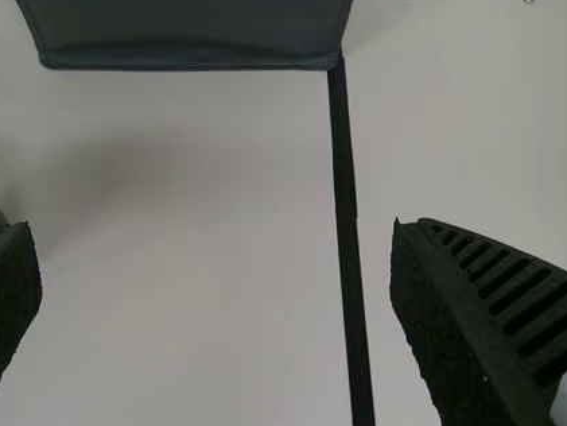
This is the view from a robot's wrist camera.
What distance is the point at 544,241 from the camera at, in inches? In this image, the depth of the point at 544,241 is roughly 19.1 in.
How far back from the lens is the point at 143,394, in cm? In this image, the depth of the point at 143,394 is roughly 39.9 cm.
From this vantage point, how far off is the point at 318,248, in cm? In camera coordinates, the point at 318,248 has a depth of 46.0 cm.
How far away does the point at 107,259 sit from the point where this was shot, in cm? Relative to the camera, the point at 107,259 sits at a depth of 43.8 cm.
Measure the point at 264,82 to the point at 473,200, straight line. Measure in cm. Measured in 3D, the distance from the point at 264,82 to the point at 473,200 is 22.8 cm.
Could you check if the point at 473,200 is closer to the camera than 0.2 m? no
